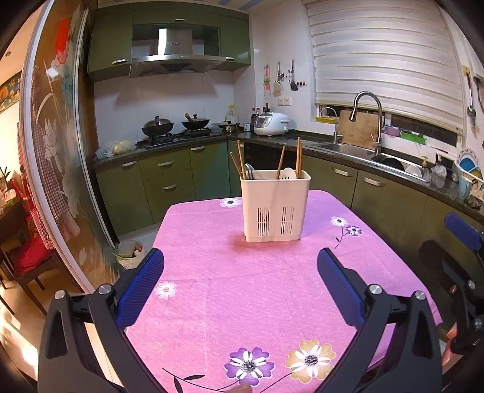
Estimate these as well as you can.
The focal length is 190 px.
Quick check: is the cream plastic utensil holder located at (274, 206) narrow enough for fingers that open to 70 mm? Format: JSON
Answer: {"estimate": false}
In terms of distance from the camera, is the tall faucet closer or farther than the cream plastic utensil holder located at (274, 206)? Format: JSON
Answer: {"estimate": "farther"}
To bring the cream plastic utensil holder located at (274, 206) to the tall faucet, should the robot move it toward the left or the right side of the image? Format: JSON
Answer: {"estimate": "right"}
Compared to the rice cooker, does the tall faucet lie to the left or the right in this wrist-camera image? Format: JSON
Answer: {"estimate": "right"}
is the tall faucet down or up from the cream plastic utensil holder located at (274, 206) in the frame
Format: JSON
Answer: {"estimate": "up"}
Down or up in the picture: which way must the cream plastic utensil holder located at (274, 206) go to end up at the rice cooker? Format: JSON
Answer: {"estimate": "up"}
